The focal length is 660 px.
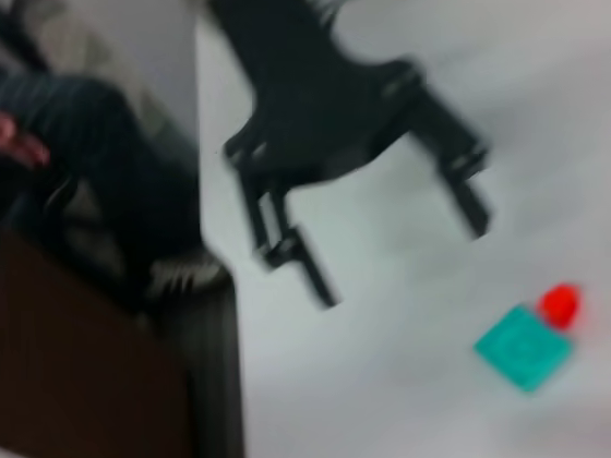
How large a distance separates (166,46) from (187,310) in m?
0.788

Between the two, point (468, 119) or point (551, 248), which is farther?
point (468, 119)

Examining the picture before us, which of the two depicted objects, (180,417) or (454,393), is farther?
(180,417)

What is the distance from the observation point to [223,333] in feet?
4.578

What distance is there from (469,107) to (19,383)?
742 millimetres

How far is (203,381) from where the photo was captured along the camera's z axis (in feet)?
4.425

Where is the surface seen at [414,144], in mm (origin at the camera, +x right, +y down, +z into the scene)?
(69, -54, 417)

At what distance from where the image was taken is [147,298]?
146.0cm

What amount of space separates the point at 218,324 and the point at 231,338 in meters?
0.050

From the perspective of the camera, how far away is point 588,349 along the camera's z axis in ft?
0.983

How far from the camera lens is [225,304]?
4.683 feet

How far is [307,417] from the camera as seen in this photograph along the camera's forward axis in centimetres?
34.4

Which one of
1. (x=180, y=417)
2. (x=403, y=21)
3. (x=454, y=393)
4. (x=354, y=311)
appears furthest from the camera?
(x=180, y=417)

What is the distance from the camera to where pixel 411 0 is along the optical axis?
49.8 centimetres

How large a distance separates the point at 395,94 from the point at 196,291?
1240 mm

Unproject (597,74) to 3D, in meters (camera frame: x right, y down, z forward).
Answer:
(0.170, -0.090, 0.384)

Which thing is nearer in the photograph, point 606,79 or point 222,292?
point 606,79

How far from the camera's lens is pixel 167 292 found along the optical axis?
1.470 m

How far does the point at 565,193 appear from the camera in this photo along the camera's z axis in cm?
35.0

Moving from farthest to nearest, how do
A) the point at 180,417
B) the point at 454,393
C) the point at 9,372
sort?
the point at 180,417
the point at 9,372
the point at 454,393

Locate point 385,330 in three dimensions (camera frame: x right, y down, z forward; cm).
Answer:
(4.3, 5.5, 35.2)

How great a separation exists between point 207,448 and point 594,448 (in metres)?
1.081

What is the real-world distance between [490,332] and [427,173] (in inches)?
4.72
